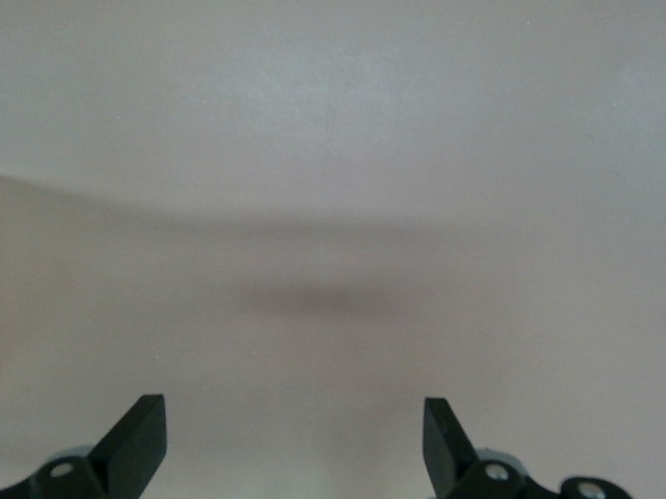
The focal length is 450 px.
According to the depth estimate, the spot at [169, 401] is 28.5 inches from the camera.
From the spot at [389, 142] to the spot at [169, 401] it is 20.8 inches.
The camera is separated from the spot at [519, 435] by 25.6 inches.
